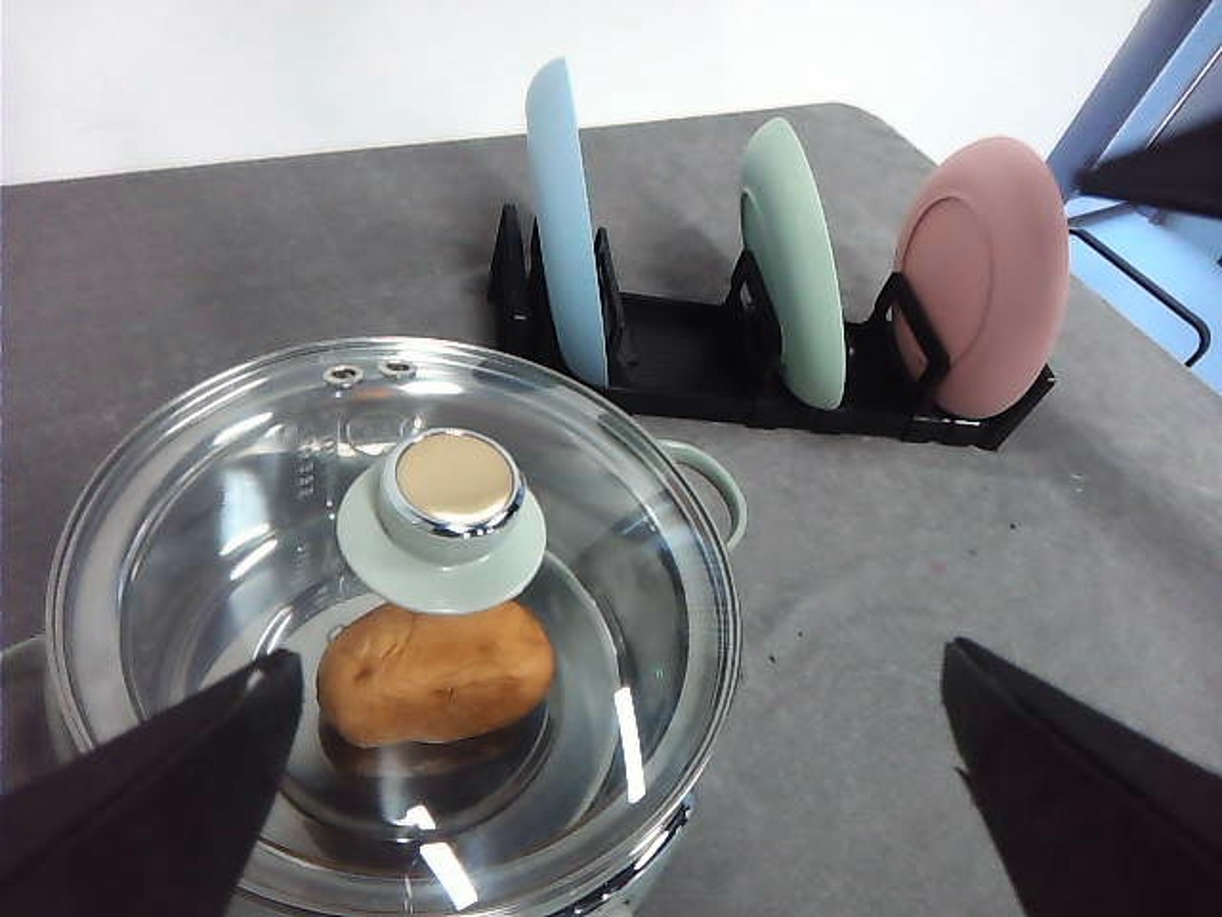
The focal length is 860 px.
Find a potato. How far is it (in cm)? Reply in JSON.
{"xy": [405, 677], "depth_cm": 33.7}
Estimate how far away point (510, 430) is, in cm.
40.2
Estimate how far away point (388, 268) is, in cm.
64.4
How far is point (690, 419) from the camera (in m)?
0.629
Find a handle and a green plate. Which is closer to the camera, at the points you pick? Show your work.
Handle: at (684, 453), depth ≈ 42.5 cm
Green plate: at (787, 237), depth ≈ 51.8 cm
Compare the depths: 42.5 < 51.8
Closer to the camera: handle
